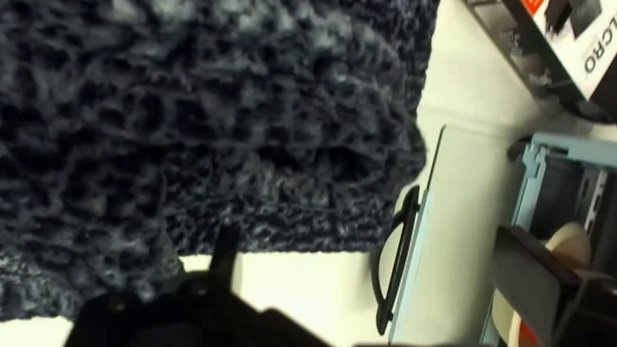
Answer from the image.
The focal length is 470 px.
(1) depth from camera for the velcro box seen at (572,35)
Give it in centimeters. Format: JSON
Solution: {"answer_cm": 43.1}
(2) What's the distance to the lowered oven door seen at (457,239) from the camera position, in centimeters? Format: JSON
Solution: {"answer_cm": 46.8}
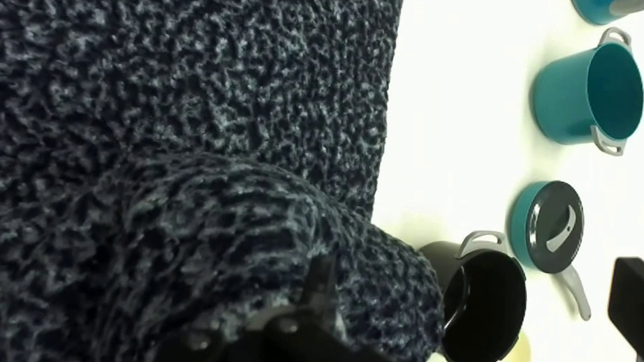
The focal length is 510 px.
(3) depth from camera for pixel (601,215)
Give it in centimeters. Format: JSON
Solution: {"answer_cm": 67.3}
(4) What's the distance to pixel (432,65) from the camera position, in centimeters? Format: JSON
Solution: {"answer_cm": 50.6}
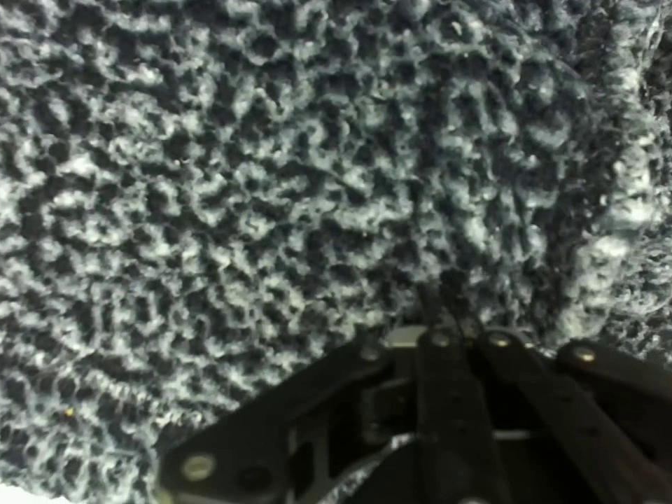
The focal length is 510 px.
(5) depth from camera for the blanket seen at (206,197)
Give it in centimeters. Format: JSON
Solution: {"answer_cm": 17.4}
(6) What's the distance to pixel (458,262) from the camera position, in centimeters? Format: JSON
Solution: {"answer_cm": 16.4}
